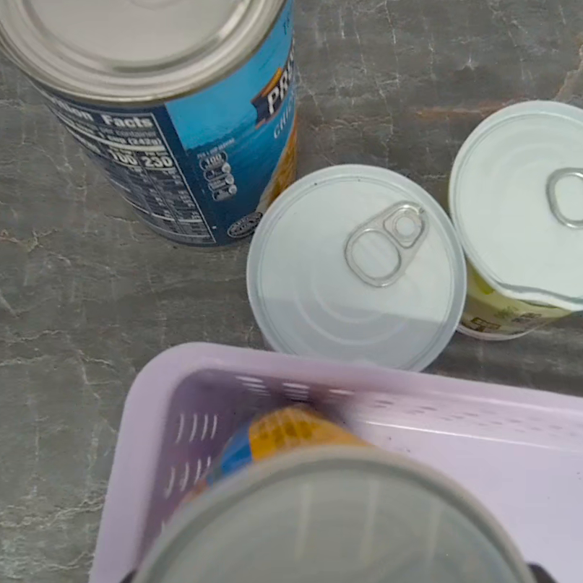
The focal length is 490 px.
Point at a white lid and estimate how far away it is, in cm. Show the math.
Position in the image: (324, 313)
Endpoints: (250, 248), (465, 278)
Apparent size = sqrt((465 - 250)^2 + (278 - 248)^2) = 217 px
True size ≈ 7.5 cm
Depth = focal length * true size / apparent size = 490 * 7.5 / 217 = 16.9 cm
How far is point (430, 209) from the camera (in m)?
0.17
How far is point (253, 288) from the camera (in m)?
0.17
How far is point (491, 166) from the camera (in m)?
0.18
